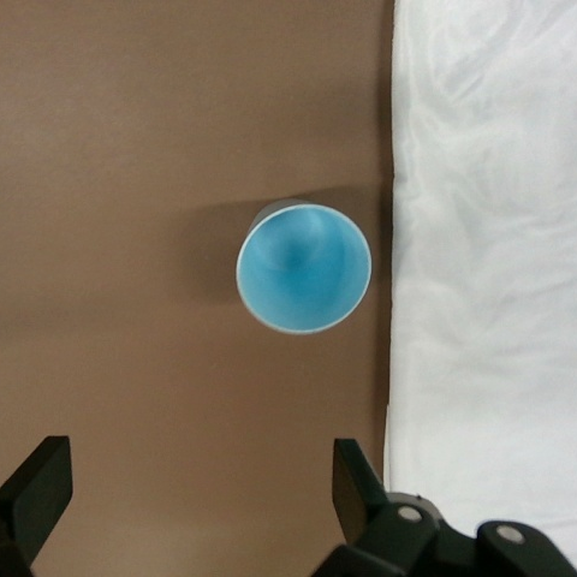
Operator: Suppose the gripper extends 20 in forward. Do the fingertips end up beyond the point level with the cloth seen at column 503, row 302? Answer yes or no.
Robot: Yes
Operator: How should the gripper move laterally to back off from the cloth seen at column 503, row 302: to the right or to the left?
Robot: left
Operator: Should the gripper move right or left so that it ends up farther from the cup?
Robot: left
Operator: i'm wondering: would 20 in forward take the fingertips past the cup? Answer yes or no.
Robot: Yes
